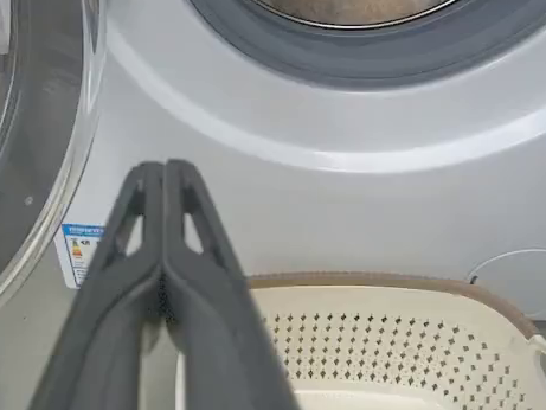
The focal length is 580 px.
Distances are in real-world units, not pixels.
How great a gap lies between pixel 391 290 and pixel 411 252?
6.7cm

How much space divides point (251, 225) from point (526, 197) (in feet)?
0.84

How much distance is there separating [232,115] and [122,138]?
0.10 meters

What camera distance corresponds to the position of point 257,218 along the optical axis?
0.60 m

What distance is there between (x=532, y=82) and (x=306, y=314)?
290 mm

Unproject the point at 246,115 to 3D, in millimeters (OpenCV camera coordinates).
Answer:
(-24, -82, 530)

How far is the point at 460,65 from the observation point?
499 millimetres

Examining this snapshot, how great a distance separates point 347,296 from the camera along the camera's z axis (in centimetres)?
58.0

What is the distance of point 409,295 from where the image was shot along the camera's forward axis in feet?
1.90

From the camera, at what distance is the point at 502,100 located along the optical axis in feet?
1.71

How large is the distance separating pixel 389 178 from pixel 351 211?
0.05m

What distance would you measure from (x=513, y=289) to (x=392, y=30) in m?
0.31

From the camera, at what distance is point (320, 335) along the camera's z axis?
61.2cm

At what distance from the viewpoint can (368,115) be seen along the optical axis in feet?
1.75

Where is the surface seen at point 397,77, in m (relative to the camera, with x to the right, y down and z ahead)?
(0.105, -0.109, 0.508)

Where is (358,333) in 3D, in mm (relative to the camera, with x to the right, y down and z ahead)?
(82, 127, 614)

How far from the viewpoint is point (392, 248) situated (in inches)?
24.55

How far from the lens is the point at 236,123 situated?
1.751ft
